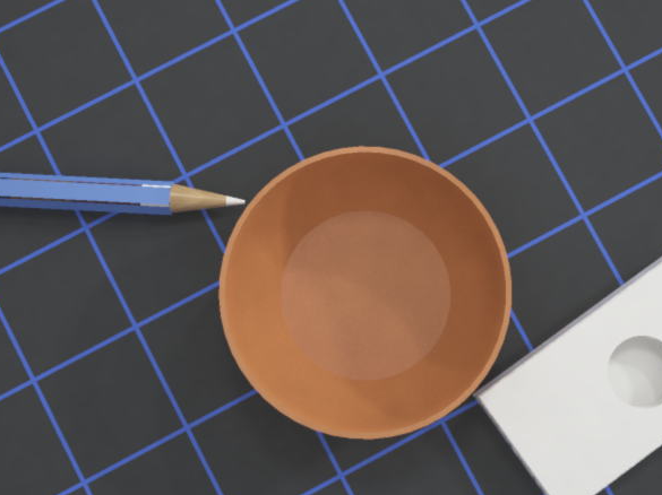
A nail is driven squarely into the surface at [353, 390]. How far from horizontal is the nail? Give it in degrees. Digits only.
41
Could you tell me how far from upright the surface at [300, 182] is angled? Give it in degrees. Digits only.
15
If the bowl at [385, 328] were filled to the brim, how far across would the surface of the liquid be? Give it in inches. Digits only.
3.1
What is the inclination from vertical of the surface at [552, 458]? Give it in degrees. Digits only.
90
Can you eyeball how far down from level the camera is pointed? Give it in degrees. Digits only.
84
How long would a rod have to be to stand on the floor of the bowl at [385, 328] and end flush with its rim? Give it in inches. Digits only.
1.2
